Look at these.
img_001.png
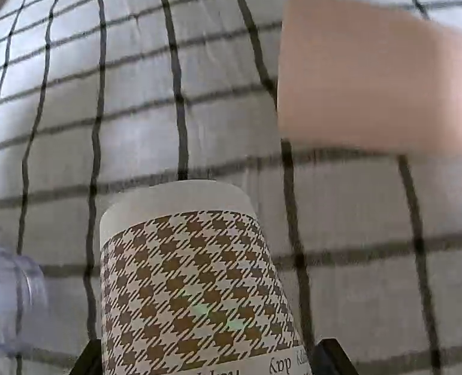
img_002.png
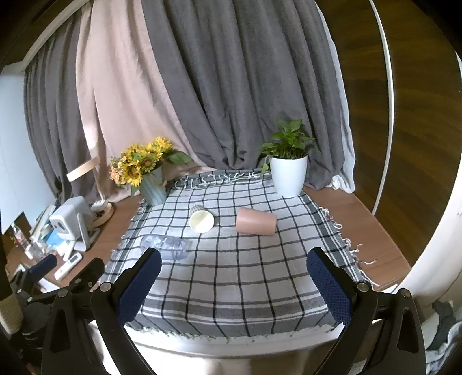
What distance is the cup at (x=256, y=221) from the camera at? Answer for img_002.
471 mm
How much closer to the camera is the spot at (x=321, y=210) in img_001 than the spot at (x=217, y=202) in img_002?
504 mm
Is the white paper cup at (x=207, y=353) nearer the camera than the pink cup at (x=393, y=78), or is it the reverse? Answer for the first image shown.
The white paper cup
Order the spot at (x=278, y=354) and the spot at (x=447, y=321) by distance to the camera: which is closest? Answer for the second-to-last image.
The spot at (x=278, y=354)
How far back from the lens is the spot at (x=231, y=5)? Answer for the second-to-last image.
249 mm
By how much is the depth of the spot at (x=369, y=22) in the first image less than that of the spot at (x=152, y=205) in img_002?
598 mm
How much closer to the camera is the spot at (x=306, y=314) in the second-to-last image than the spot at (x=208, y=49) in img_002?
348 mm
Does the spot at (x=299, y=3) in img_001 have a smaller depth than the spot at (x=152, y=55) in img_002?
Yes
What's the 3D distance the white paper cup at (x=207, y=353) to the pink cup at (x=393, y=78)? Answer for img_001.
118 mm
